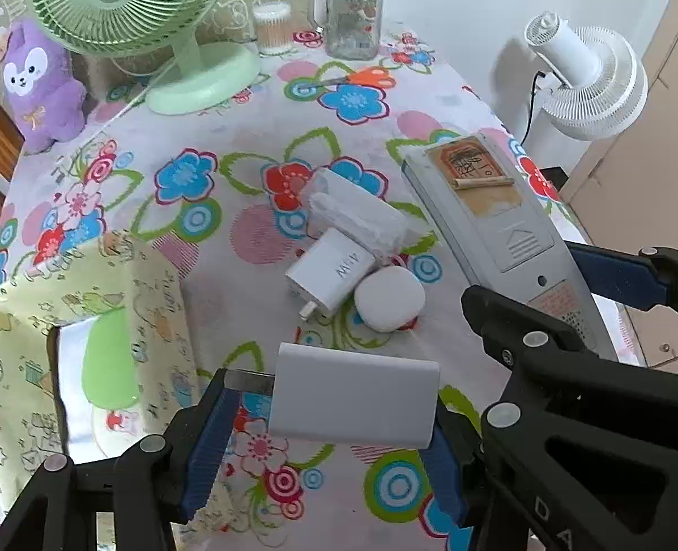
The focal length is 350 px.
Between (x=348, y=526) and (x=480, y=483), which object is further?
(x=348, y=526)

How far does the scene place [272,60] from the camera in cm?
43.8

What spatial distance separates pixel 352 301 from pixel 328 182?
9.7cm

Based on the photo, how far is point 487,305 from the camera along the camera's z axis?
0.11 meters

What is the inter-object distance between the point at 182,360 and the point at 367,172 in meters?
0.24

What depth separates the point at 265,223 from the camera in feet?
1.02

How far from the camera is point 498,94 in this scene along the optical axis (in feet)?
2.50

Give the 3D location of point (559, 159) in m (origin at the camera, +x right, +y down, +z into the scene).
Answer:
(0.904, -0.477, 1.154)

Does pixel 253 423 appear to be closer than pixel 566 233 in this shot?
Yes

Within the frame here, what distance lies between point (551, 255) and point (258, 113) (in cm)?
37.1

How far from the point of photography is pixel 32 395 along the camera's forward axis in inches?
7.32

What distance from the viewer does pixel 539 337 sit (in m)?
0.08

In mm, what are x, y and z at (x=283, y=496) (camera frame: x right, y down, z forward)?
(-39, 162, 215)

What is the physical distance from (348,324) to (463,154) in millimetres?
172

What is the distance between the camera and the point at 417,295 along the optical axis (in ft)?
0.88

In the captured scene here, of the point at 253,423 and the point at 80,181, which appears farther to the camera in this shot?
the point at 80,181

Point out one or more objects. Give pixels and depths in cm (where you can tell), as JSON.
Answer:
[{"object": "purple plush toy", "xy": [42, 87]}, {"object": "flowered tablecloth", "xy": [226, 152], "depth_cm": 35.3}, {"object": "white round case", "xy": [390, 297], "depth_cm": 26.6}, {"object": "yellow patterned fabric box", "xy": [90, 339], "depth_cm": 23.6}, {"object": "white charger block", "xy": [353, 405], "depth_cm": 8.7}, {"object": "cotton swab tub", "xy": [272, 28], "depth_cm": 40.5}]

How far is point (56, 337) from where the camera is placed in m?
0.25
